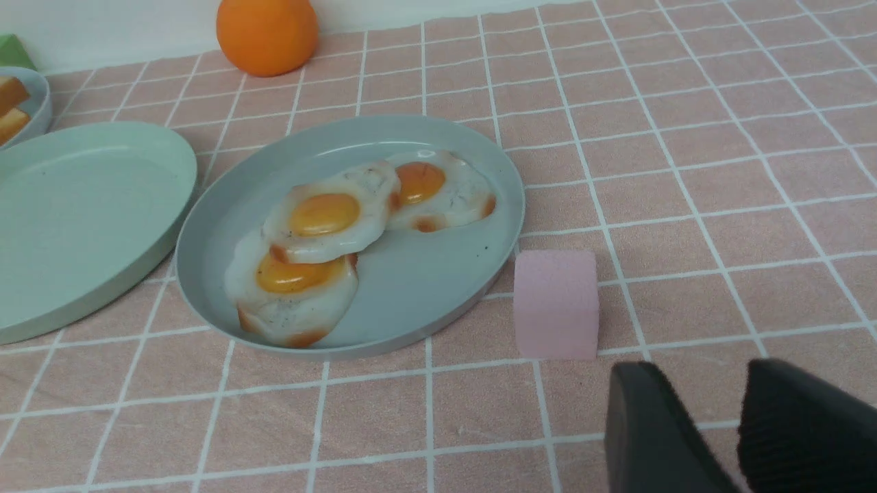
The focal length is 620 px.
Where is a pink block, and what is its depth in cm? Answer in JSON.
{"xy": [556, 272], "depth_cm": 26.3}
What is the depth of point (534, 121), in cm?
40.5
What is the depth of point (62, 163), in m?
0.43
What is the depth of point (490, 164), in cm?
36.0
